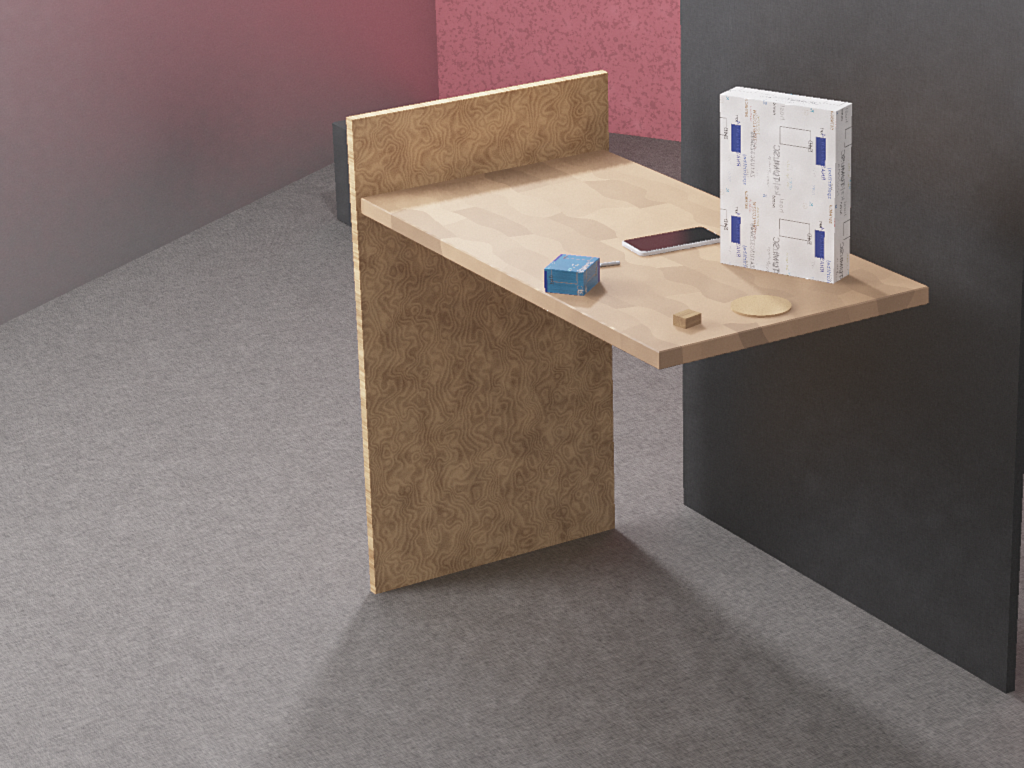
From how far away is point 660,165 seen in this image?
7.797 metres

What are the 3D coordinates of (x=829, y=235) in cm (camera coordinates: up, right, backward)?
(23.6, 50.5, -444.8)

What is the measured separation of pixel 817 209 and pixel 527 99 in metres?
0.832

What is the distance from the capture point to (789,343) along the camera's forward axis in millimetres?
5156

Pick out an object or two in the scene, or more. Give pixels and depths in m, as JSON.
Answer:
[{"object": "box", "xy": [785, 183], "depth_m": 4.465}]

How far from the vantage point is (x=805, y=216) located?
446.3 centimetres

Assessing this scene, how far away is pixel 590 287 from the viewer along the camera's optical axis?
447.6 centimetres

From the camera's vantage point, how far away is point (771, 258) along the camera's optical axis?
4.525 metres

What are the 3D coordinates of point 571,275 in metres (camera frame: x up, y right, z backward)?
(0.173, 0.095, -4.445)

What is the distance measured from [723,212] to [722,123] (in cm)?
15.0

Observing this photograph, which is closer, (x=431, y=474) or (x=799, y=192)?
(x=799, y=192)

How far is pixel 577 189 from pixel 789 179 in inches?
24.48

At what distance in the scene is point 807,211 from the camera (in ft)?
14.625

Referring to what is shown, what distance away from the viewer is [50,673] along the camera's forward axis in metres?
4.983

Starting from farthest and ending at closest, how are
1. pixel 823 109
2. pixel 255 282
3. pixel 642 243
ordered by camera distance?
pixel 255 282, pixel 642 243, pixel 823 109

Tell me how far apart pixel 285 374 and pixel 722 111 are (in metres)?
2.088

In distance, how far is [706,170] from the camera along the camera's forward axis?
5.275 metres

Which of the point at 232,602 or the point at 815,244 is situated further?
the point at 232,602
